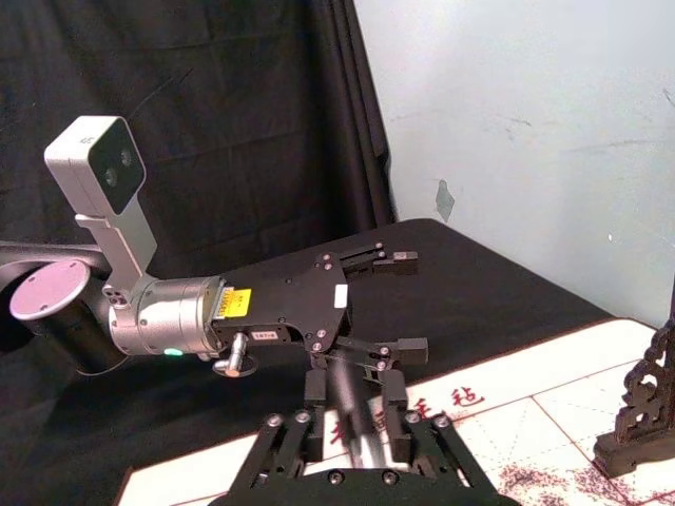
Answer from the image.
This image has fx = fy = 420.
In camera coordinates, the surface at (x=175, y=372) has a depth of 48.9 centimeters.
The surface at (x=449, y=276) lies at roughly 55.4 centimeters from the camera.
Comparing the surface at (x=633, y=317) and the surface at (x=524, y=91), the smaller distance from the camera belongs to the surface at (x=633, y=317).
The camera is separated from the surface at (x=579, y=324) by 40.9 centimeters.
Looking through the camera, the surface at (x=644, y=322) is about 38.7 centimeters away.
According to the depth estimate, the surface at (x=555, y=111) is 43.0 centimeters from the camera.
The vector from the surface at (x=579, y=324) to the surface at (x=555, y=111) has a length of 22.0 centimeters.
